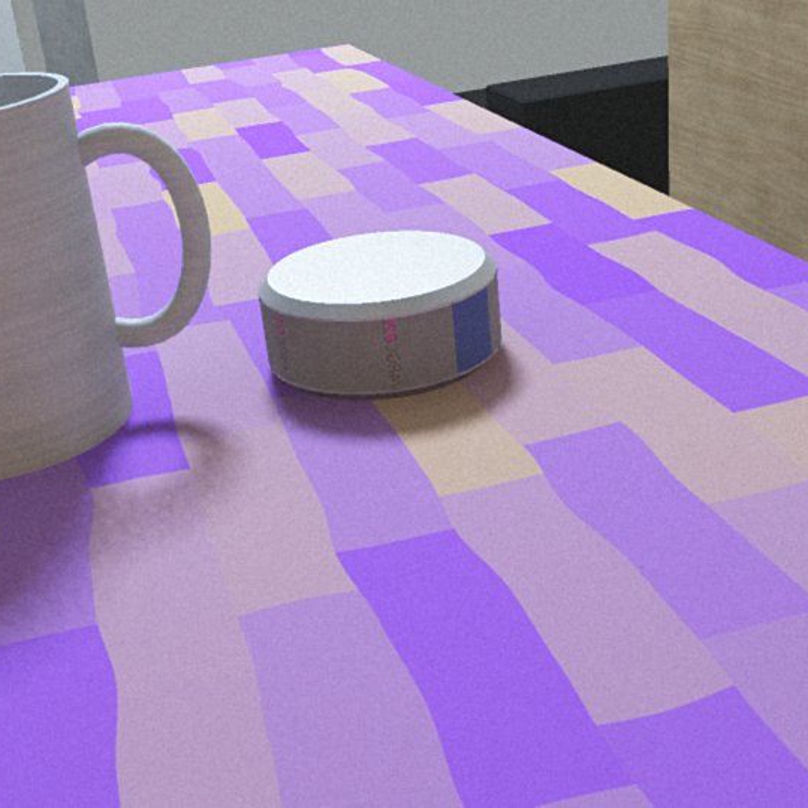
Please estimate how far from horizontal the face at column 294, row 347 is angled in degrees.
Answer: 90
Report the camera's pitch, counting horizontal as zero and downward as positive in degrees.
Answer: 25
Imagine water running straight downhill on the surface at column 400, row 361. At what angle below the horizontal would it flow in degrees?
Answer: 90
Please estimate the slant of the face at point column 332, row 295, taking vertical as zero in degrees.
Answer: 89
